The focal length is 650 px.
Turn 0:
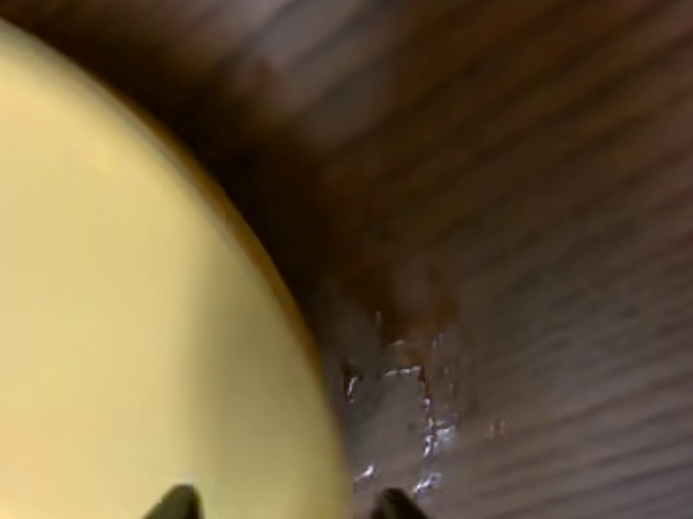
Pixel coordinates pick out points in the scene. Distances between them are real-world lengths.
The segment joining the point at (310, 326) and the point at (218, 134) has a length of 54 mm.
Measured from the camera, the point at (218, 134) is 151 mm away.
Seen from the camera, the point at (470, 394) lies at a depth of 174 mm.
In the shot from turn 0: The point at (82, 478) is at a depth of 179 mm.
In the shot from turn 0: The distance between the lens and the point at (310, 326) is 169 mm.
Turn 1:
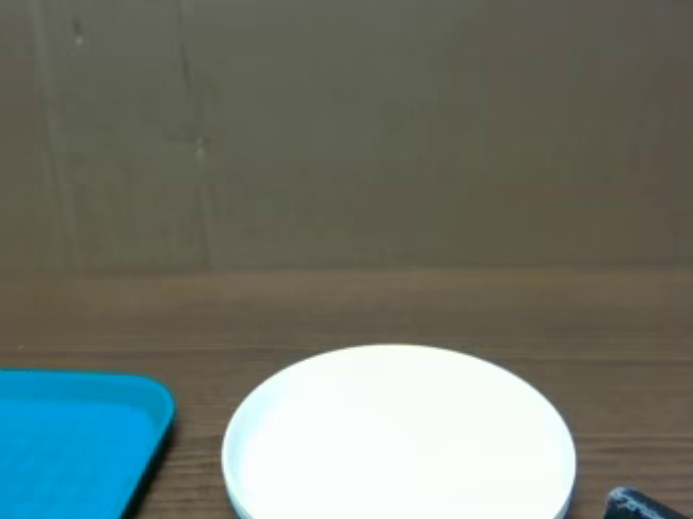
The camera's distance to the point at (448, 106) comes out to 575 mm.
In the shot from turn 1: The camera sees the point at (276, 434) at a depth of 380 mm.
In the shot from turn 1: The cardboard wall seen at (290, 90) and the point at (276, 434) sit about 323 mm from each other.
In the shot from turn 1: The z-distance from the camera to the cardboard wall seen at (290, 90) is 579 mm.
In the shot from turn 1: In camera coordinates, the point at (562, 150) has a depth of 582 mm.
